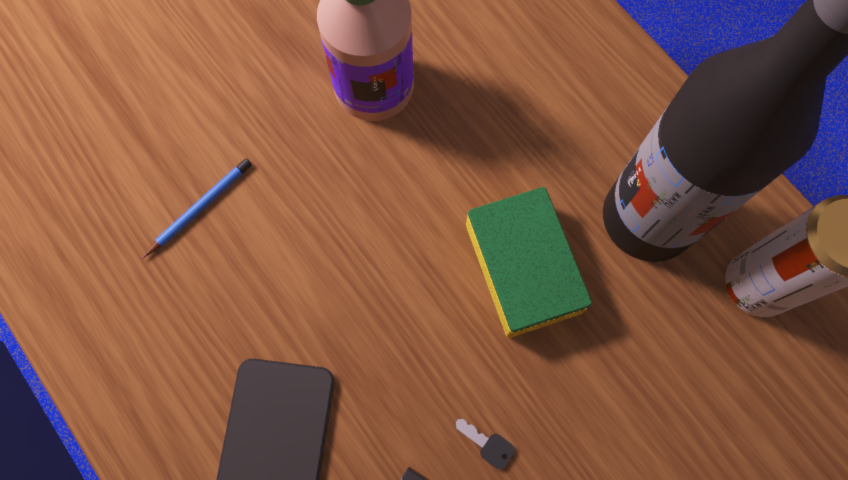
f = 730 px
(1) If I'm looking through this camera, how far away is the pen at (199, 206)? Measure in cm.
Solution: 57.6
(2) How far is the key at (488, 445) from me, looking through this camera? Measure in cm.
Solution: 52.8
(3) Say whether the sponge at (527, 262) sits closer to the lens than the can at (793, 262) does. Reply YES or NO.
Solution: NO.
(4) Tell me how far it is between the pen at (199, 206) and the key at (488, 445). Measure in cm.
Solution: 28.9
